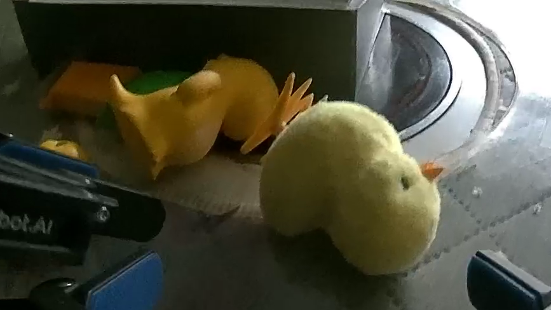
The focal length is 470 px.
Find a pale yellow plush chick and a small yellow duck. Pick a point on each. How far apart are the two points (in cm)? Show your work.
Pale yellow plush chick: pixel (337, 171), depth ≈ 19.0 cm
Small yellow duck: pixel (171, 126), depth ≈ 23.1 cm
Gap in the image plane ≈ 8.3 cm
Depth gap = 23.1 - 19.0 = 4.1 cm
Straight-line distance = √(gap in the image plane² + depth gap²) = √(8.3² + 4.1²) = 9.3 cm
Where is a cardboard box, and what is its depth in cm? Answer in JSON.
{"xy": [288, 20], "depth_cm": 27.2}
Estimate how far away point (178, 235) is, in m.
0.224
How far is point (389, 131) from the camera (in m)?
0.202
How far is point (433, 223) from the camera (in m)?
0.185
